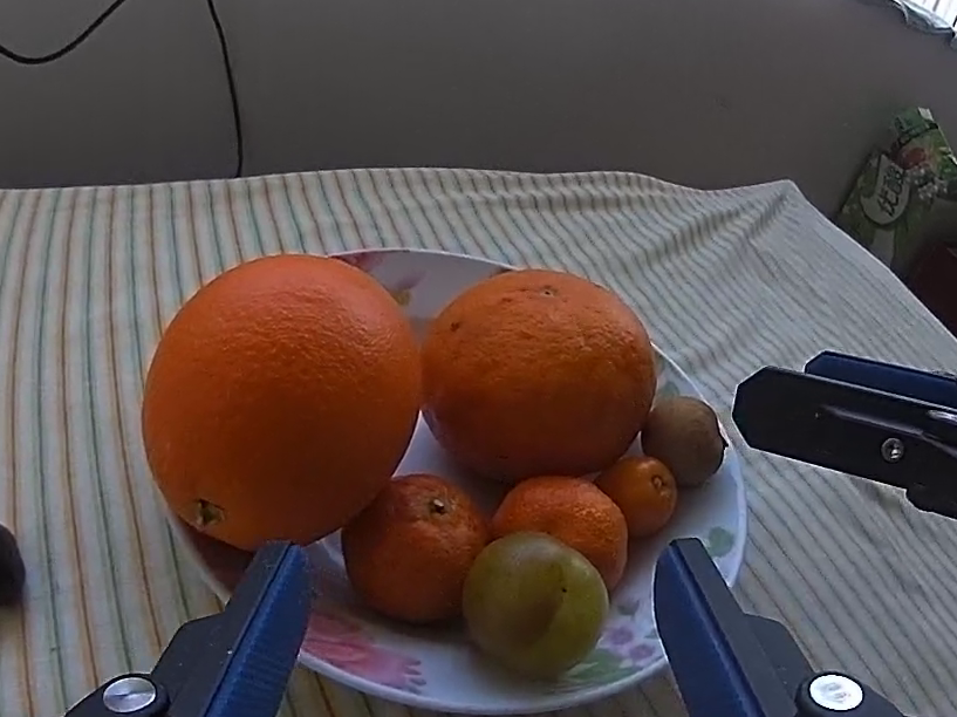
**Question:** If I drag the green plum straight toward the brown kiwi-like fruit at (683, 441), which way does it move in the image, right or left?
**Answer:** Right

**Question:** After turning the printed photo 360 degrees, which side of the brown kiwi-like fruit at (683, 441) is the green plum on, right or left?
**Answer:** Left

